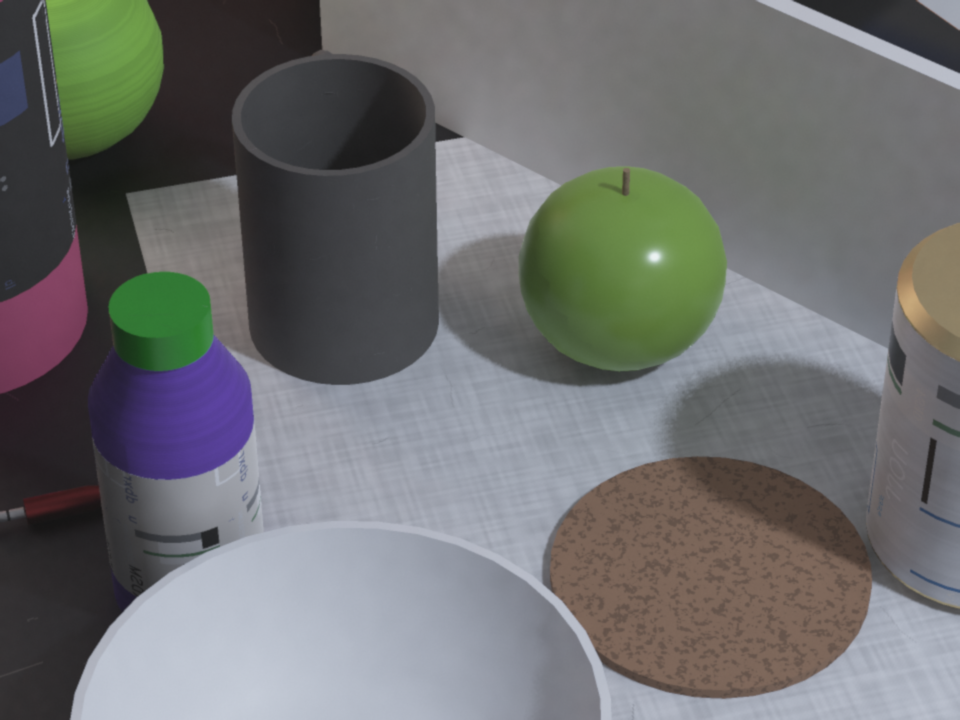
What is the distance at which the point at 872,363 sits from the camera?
939mm

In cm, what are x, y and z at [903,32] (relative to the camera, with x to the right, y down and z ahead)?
(17.1, -13.2, 107.1)

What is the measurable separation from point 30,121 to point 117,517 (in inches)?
5.67

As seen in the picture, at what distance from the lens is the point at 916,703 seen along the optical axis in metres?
0.822

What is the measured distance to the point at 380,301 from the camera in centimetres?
91.0

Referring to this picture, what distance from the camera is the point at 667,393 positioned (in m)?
0.928

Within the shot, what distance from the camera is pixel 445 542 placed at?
2.656ft

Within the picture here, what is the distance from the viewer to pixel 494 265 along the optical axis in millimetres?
980

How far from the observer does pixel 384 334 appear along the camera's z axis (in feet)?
3.021

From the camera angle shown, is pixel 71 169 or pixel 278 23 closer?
pixel 71 169

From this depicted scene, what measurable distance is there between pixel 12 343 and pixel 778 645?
28.6 centimetres

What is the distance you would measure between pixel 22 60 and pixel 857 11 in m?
0.379

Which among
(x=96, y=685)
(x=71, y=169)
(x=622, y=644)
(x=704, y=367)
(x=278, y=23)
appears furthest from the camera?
(x=278, y=23)

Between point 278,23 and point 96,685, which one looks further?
point 278,23

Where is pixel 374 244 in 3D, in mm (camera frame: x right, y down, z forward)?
(-36, -39, 893)

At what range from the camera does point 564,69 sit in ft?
3.211

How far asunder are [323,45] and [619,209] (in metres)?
0.215
